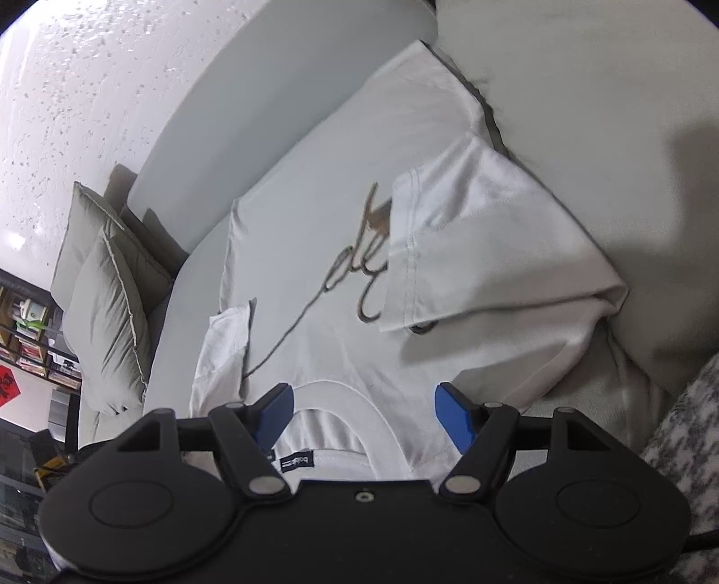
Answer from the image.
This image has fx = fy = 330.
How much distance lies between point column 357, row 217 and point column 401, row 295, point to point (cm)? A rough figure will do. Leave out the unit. 13
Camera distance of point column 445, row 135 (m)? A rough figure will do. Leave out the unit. 0.28
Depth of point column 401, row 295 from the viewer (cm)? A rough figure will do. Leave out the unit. 23
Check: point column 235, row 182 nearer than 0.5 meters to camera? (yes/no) no
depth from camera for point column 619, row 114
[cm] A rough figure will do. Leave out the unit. 13
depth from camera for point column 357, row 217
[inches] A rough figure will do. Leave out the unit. 13
